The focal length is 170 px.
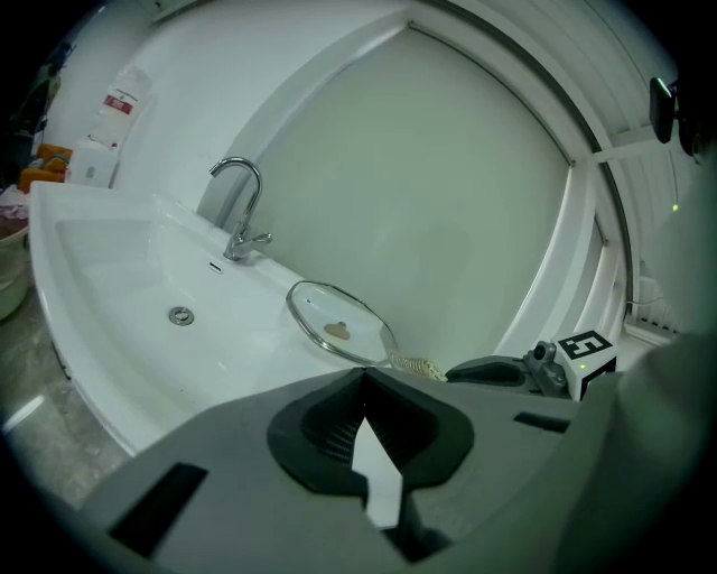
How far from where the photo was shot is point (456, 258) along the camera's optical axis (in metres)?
0.69

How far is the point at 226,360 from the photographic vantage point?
29.6 cm

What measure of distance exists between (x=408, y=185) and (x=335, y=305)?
1.825ft

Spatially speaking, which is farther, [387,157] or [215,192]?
[387,157]

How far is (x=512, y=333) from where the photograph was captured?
811 mm

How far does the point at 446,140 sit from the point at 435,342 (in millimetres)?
962

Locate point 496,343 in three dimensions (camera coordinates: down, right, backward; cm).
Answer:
(33.1, 79.1, -79.0)

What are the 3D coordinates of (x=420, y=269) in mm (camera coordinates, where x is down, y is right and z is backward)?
(-69, 256, -682)

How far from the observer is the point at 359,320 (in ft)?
1.77

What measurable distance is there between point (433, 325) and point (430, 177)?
2.153 ft

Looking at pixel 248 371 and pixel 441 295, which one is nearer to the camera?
pixel 248 371

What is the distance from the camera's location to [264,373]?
1.047ft

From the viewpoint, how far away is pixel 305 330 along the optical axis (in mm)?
394

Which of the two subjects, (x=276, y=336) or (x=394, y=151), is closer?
(x=276, y=336)

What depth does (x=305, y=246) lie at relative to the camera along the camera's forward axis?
63.1 cm

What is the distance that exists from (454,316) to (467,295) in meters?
0.12

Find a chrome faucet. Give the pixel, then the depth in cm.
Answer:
[236, 244], 37.2 cm

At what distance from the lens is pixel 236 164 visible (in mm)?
319

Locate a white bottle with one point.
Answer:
[112,123]
